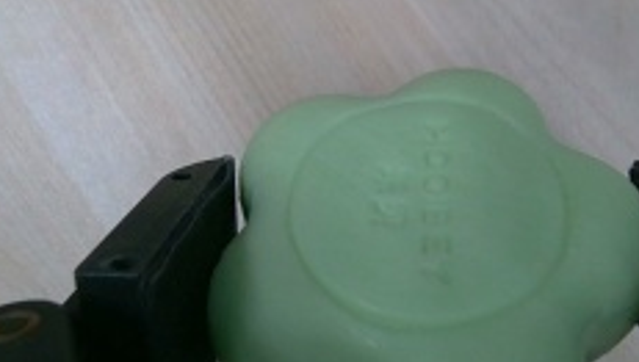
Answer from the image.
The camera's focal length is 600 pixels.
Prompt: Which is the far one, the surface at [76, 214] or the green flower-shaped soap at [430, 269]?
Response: The surface at [76, 214].

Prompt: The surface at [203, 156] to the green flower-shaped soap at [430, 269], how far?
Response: 3.6 inches.

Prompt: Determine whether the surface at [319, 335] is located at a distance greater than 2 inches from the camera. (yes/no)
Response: Yes.

